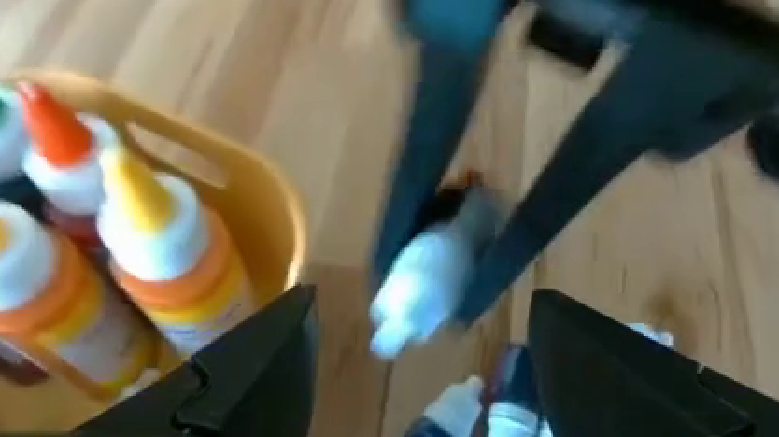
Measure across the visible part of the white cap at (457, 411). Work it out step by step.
Real size ≈ 2.3 cm
Edges: (442, 429), (482, 384)
Apparent size = √((482 − 442)² + (429 − 384)²) = 60 px
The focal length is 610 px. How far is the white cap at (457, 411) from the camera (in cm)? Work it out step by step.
Depth = focal length × real size / apparent size = 610 × 2.3 / 60 = 23.4 cm
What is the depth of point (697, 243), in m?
0.265
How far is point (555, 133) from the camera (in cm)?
30.0
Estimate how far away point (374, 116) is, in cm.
31.0
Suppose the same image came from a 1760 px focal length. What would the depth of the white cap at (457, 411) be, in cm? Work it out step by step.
Depth = focal length × real size / apparent size = 1760 × 2.3 / 60 = 67.5 cm
